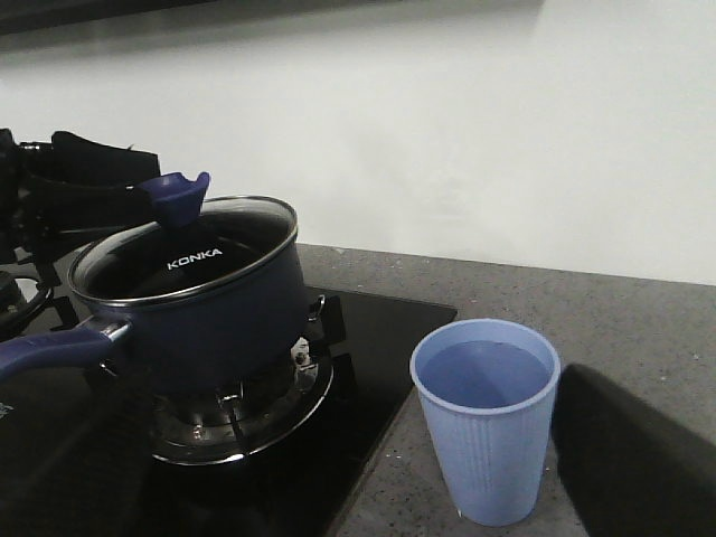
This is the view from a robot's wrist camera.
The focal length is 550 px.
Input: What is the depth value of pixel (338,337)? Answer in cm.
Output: About 50 centimeters
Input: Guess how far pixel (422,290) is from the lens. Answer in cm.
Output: About 59 centimeters
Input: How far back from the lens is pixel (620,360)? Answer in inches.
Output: About 18 inches
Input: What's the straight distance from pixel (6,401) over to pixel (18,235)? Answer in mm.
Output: About 277 millimeters
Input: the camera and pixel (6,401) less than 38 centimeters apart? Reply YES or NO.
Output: NO
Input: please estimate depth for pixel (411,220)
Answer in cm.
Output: About 65 centimeters
